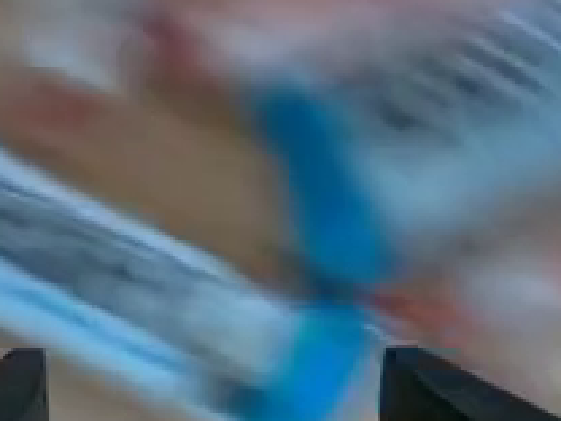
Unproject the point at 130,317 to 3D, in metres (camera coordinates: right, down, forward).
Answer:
(-0.027, 0.019, 0.153)

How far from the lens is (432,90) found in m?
0.140

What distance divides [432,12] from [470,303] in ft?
0.177

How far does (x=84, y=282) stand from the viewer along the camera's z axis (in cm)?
15.2

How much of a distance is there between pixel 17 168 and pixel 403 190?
6.6 cm

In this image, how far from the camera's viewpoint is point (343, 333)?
6.31 inches

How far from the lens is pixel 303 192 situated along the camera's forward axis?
0.151 metres

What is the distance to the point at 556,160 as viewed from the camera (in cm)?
14.4

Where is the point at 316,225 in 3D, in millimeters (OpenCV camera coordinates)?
(6, 3, 152)

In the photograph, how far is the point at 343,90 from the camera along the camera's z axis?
0.143 metres

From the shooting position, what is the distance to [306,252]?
0.511 ft

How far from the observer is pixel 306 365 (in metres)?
0.159

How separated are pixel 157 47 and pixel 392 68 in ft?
0.129

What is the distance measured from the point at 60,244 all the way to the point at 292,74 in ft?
0.162

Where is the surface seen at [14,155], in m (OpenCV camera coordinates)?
(-0.048, -0.010, 0.153)

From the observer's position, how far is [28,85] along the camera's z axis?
0.150 m

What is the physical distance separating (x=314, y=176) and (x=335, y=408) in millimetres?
46
